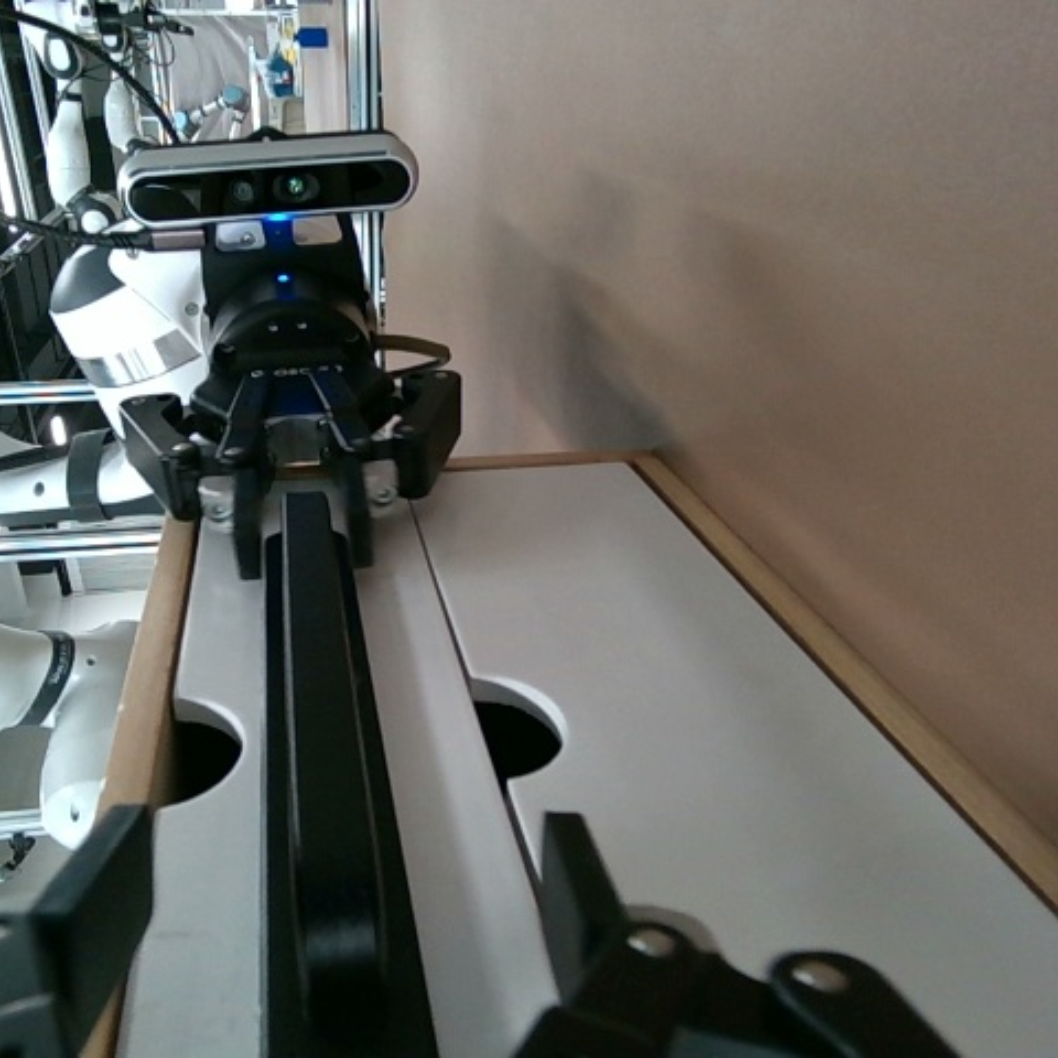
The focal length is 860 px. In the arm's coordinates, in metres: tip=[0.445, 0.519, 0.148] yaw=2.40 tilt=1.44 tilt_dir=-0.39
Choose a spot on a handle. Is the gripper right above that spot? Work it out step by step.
Handle: pixel (325, 706)
Where the gripper would land: (1045, 756)
Offset right in the image ~ -0.019 m
Offset up in the image ~ 0.018 m
Image right, in the arm's axes = (cos(yaw), sin(yaw)) = (cos(2.40), sin(2.40)) = (-0.737, 0.675)
Image up, in the arm's axes = (-sin(yaw), cos(yaw)) = (-0.675, -0.737)
Move = offset right * image right + offset up * image up = -0.019 * (-0.737, 0.675) + 0.018 * (-0.675, -0.737) = (0.002, -0.026) m
Target = tip + move = (0.445, 0.519) + (0.002, -0.026) = (0.447, 0.493) m
Length of the move = sqrt(0.002**2 + (-0.026)**2) = 0.026 m
Lined up (within 0.02 m)? 0.026 >= 0.02, so no
